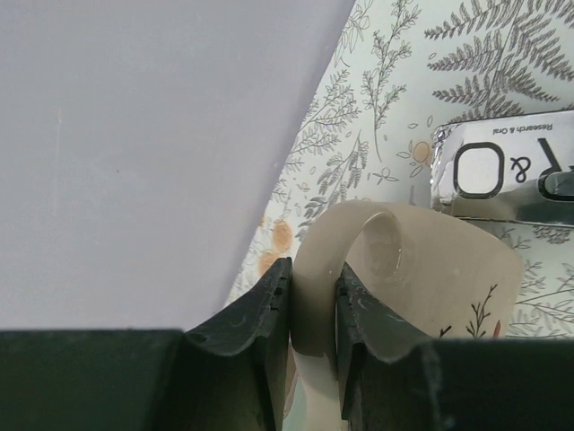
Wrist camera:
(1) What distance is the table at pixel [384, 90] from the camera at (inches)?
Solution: 10.2 inches
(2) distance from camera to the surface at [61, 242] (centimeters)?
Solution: 27.9 centimeters
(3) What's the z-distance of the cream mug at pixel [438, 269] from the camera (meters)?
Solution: 0.155 meters
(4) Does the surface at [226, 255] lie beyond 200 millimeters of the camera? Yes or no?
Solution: yes
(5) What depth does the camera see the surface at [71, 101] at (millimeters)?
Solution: 220 millimeters
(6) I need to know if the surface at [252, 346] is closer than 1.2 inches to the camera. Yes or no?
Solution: no
